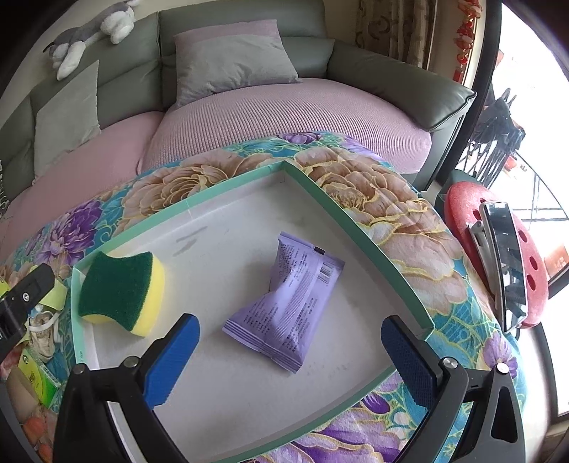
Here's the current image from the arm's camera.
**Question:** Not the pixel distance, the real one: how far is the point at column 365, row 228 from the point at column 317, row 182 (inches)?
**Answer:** Close to 3.6 inches.

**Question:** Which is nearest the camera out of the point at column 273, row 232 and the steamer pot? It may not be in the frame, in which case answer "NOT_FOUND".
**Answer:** NOT_FOUND

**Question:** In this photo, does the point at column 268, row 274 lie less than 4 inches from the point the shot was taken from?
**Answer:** no

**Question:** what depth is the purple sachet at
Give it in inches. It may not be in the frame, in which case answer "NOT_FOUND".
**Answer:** About 6.1 inches from the camera.

